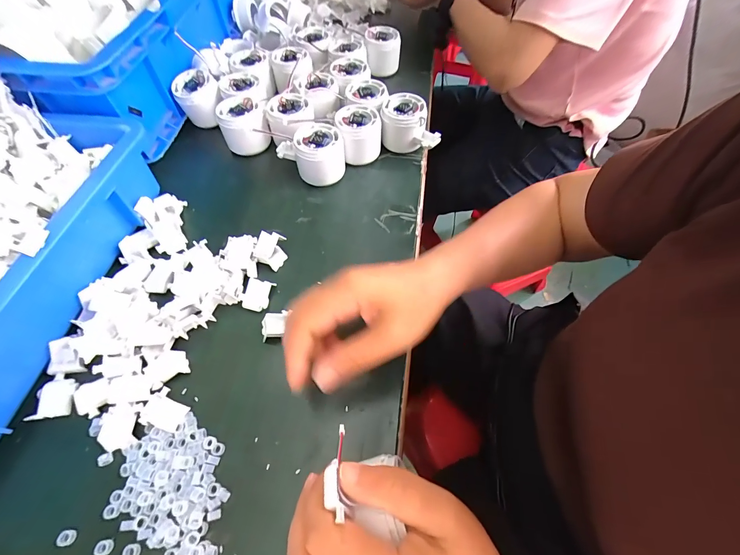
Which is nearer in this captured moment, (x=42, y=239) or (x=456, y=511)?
(x=456, y=511)

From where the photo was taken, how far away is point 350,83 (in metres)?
0.449

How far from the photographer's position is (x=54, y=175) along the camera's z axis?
33.7 centimetres

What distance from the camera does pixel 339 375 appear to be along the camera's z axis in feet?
0.730

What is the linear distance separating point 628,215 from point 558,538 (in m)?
0.332

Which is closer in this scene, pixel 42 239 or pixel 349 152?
pixel 42 239

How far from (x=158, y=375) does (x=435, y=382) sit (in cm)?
37.0

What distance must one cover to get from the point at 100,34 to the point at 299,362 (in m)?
0.430

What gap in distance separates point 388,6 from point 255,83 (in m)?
0.395

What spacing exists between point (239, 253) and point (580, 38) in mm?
587

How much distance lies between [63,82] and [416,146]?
381mm

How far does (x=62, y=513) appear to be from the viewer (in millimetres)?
239

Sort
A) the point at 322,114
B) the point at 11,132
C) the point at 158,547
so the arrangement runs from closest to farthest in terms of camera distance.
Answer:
the point at 158,547
the point at 11,132
the point at 322,114

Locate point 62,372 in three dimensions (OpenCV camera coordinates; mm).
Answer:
(-264, 82, 281)

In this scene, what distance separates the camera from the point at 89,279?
313mm

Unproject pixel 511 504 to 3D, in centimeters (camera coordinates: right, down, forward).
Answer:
(15.9, 25.5, 36.6)

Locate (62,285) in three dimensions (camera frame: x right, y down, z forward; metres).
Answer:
(-0.277, 0.007, 0.295)

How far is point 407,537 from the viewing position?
0.174 meters

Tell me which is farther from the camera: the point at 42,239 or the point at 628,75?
the point at 628,75

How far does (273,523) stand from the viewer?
0.233m

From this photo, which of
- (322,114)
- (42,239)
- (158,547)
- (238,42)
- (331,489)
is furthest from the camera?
(238,42)

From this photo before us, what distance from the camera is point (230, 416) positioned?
270 millimetres

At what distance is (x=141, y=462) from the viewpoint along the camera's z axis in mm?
248
